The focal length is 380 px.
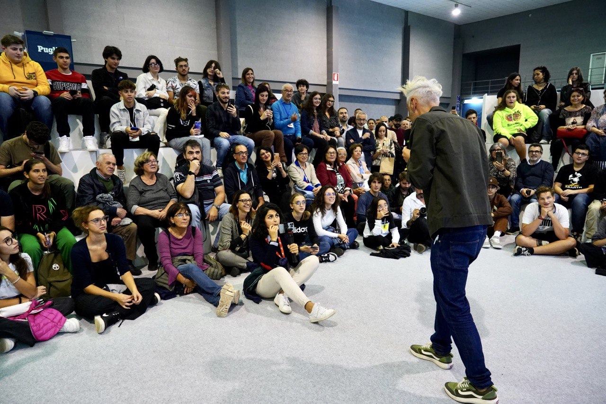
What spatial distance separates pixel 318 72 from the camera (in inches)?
432

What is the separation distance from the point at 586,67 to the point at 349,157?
1005cm

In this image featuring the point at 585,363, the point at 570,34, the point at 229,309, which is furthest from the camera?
the point at 570,34

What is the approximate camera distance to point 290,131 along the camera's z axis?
5.92 meters

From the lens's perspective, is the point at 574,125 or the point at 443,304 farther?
the point at 574,125

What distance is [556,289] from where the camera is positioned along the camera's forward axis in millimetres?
3453

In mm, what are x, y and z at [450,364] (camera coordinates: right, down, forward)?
(863, 951, 2230)

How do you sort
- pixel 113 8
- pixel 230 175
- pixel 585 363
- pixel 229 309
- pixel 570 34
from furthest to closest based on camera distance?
pixel 570 34
pixel 113 8
pixel 230 175
pixel 229 309
pixel 585 363

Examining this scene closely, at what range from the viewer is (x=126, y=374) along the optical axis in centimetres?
223

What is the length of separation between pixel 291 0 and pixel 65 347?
9.96 meters

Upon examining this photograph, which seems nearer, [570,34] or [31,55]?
[31,55]

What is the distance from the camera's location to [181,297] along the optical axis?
11.1 ft

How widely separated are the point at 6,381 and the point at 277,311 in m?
1.75

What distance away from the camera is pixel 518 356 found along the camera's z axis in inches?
92.6

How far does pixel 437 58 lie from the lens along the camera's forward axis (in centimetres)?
1370

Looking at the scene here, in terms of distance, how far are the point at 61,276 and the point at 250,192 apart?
217 centimetres

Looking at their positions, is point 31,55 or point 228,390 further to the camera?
point 31,55

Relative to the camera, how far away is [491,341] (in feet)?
8.34

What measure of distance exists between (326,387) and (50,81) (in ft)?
15.3

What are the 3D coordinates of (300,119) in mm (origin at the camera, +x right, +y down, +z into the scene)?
(-34, -1339, 6156)

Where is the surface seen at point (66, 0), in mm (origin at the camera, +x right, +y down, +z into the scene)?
(-4346, -3690, 6988)

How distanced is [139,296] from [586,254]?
4.37m

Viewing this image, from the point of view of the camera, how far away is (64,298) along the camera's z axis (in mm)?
2955
